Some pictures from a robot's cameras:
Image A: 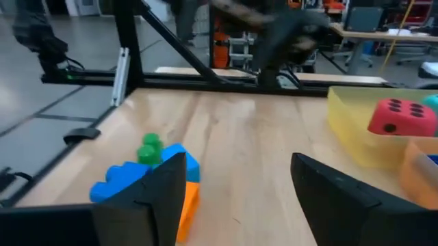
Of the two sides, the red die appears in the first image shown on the right.
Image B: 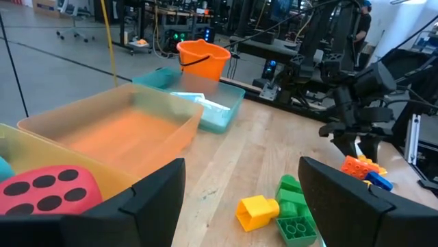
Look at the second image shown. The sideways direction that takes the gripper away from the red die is right.
